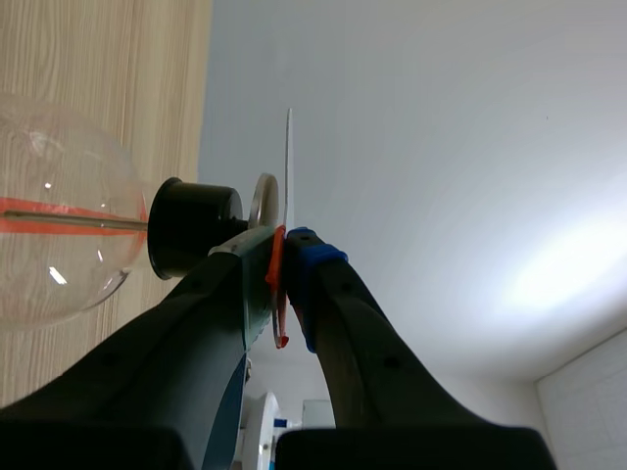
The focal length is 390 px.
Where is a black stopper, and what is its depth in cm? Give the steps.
Pixel: (194, 217)
Edge pixels: (148, 248), (229, 188)
Size in the image = sqrt((229 - 148)^2 + (248 - 188)^2) = 101 px
Real size: about 3.6 cm
Depth = focal length * real size / size in the image = 390 * 3.6 / 101 = 13.9 cm
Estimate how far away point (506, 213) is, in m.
1.33
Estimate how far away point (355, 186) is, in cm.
127.1
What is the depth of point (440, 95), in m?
1.00
